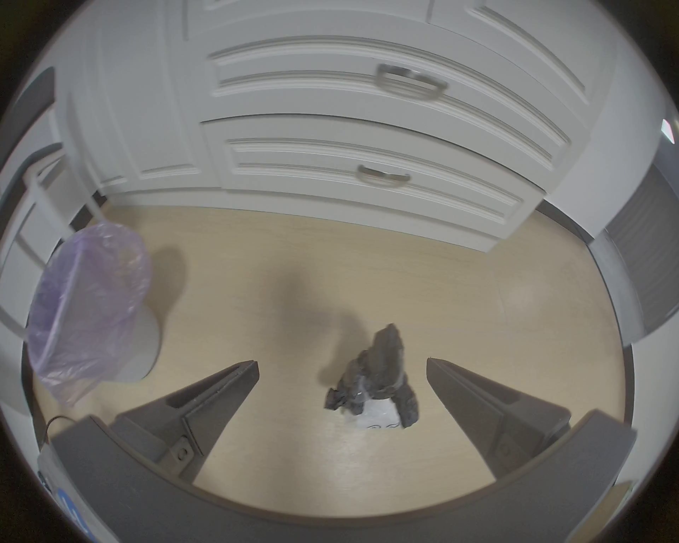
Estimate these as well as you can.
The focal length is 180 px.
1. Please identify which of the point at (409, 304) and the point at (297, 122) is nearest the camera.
The point at (297, 122).
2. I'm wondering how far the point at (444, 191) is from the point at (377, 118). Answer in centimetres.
21 centimetres.
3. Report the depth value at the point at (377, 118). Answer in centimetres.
25 centimetres.
